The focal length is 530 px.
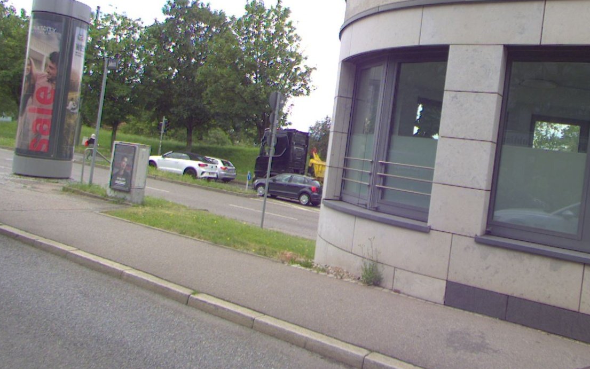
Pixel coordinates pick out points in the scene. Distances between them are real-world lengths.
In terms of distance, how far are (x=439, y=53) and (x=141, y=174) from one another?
7.06 metres

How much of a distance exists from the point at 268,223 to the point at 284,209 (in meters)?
4.22

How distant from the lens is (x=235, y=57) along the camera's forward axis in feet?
107

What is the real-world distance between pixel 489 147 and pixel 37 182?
12.3 meters

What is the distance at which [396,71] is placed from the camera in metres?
6.53

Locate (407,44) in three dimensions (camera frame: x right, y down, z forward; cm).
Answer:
(133, -159, 606)

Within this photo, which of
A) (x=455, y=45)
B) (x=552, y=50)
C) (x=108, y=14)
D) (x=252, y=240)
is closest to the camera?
(x=552, y=50)

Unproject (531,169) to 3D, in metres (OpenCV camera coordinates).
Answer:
(2.50, -0.15, 5.32)

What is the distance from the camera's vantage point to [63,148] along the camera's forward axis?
1544 cm

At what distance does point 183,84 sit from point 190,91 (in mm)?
672

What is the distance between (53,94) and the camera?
15.2 m

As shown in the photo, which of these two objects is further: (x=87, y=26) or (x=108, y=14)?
(x=108, y=14)

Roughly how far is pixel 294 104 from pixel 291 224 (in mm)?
17670

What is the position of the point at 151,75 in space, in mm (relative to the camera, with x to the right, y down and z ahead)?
(-10299, -7665, 39565)

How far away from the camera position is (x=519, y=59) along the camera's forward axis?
17.7 ft

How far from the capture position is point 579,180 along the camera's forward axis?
5.05 metres

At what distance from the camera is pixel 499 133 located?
546 cm

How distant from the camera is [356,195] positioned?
23.7 ft

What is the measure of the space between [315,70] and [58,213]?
93.4 feet

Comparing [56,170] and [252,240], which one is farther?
[56,170]

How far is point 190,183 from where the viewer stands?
1055 inches

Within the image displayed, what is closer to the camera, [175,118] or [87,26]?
[87,26]

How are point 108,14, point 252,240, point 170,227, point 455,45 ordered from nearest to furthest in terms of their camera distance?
point 455,45
point 170,227
point 252,240
point 108,14
